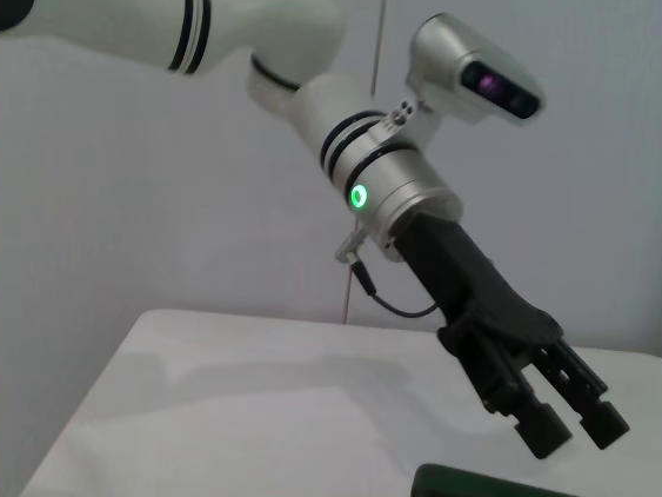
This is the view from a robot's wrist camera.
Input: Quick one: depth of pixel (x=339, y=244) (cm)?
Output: That's 78.4cm.
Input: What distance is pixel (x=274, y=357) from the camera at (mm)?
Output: Close to 683mm.
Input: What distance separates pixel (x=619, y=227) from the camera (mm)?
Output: Depth: 804mm.
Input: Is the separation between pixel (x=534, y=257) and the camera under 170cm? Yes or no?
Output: Yes
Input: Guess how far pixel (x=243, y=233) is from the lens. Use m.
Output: Depth: 0.774m.
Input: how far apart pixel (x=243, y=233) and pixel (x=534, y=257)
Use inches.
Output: approx 12.9in
